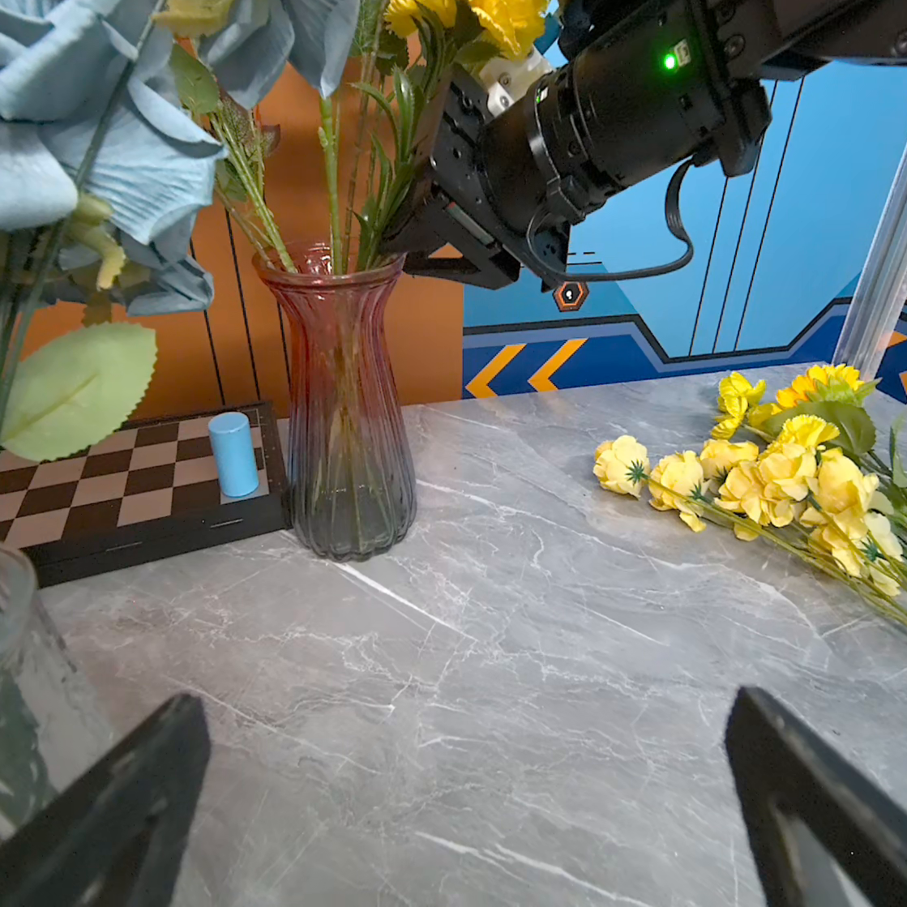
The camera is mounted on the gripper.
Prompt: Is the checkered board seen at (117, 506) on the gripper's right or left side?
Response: Left

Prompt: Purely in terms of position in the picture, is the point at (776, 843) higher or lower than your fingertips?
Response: Lower

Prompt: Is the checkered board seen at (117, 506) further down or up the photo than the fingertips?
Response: Up

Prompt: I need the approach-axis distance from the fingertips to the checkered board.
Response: 11.1 inches

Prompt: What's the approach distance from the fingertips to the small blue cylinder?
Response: 12.0 inches

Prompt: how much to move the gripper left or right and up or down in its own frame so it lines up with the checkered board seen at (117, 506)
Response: Left 10.8 inches / down 6.5 inches

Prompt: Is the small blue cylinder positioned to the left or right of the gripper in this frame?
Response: Left

